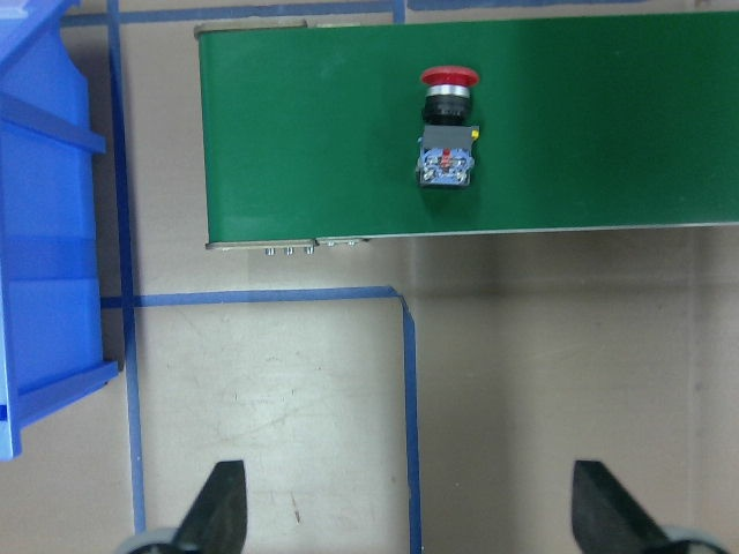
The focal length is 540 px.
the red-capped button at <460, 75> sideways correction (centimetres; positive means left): -4.7
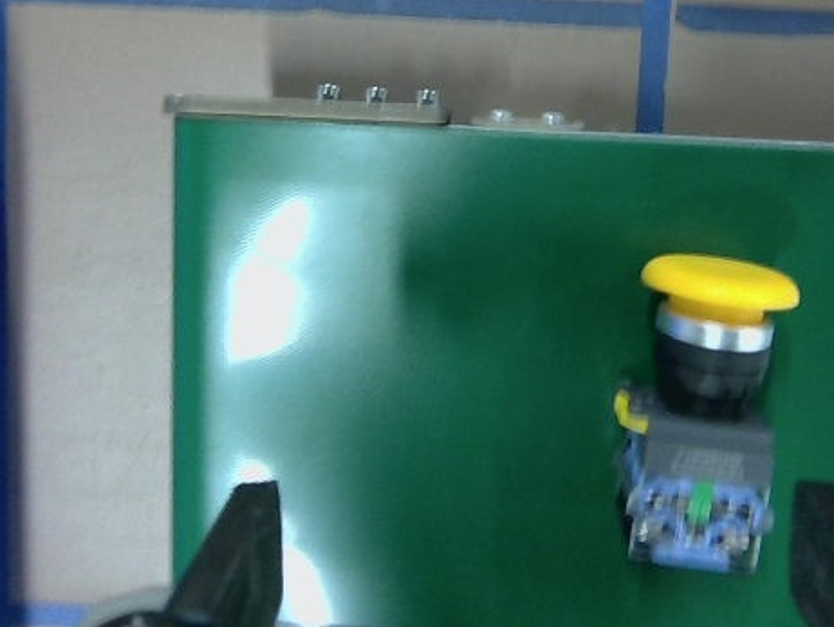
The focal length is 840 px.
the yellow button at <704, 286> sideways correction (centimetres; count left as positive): -4.8
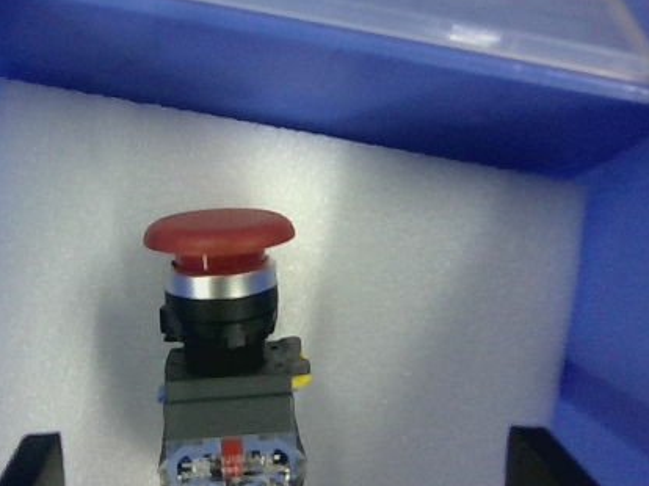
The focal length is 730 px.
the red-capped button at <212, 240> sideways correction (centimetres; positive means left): 1.5
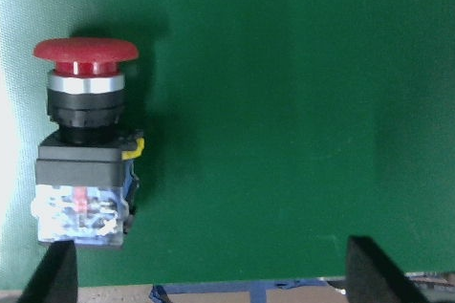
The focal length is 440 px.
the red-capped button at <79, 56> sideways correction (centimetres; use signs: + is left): 4.7
